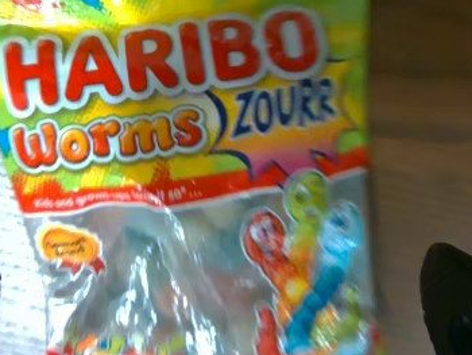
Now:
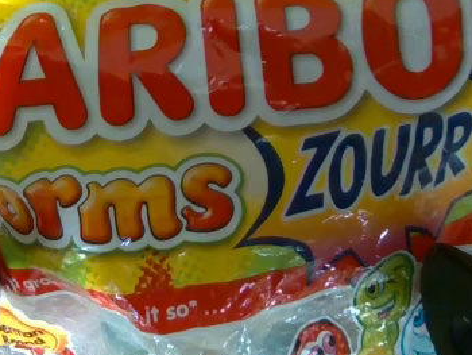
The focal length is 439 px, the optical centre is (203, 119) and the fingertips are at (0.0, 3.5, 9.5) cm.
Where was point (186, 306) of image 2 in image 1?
[179, 189]
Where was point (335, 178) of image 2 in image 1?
[256, 116]
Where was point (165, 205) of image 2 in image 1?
[165, 132]
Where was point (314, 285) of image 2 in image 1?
[255, 182]
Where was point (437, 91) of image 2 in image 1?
[307, 67]
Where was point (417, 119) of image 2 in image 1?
[298, 82]
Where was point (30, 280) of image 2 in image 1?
[81, 197]
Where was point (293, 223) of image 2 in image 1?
[236, 141]
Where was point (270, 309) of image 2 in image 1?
[229, 194]
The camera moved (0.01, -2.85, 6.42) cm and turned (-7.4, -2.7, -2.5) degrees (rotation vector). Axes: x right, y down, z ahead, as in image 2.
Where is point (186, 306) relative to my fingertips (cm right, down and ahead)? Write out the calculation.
In image 1: (179, 189)
Lens distortion: small
Corrected for the turn = (179, 189) rotated by (7.4, 2.7, 2.5) degrees = (198, 131)
Disparity in y = 131 - 306 = -175 px
Pixels from centre = 131 - 119 = 12 px
Depth = (focal length * move down - pixels from centre * move ahead) / disparity = (439 * (-2.85) - 12 * 6.42) / (-175) = (-1251.15 - 77.04) / (-175) = -1328.19 / (-175) = 7.6 cm
Right of the camera = (x - centre x) * depth / focal length = (186 - 203) * 7.6 / 439 = -0.3 cm
Down from the camera = (y - centre y) * depth / focal length = (306 - 119) * 7.6 / 439 = 3.2 cm
Offset = (right, down, depth) - fingertips = (-0.3, 3.2, 7.6) - (0.0, 3.5, 9.5) = (-0.3, -0.3, -1.9) cm
Is that point where the fingertips would close? yes
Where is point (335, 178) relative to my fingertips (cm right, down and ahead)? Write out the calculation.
In image 1: (256, 116)
Lens distortion: small
Corrected for the turn = (256, 116) rotated by (7.4, 2.7, 2.5) degrees = (279, 62)
Disparity in y = 62 - 178 = -116 px
Pixels from centre = 62 - 119 = -57 px
Depth = (focal length * move down - pixels from centre * move ahead) / disparity = (439 * (-2.85) - (-57) * 6.42) / (-116) = (-1251.15 - (-365.94)) / (-116) = -885.21 / (-116) = 7.6 cm
Right of the camera = (x - centre x) * depth / focal length = (335 - 203) * 7.6 / 439 = 2.3 cm
Down from the camera = (y - centre y) * depth / focal length = (178 - 119) * 7.6 / 439 = 1.0 cm
Offset = (right, down, depth) - fingertips = (2.3, 1.0, 7.6) - (0.0, 3.5, 9.5) = (2.3, -2.5, -1.9) cm
Is that point where the fingertips would close? no
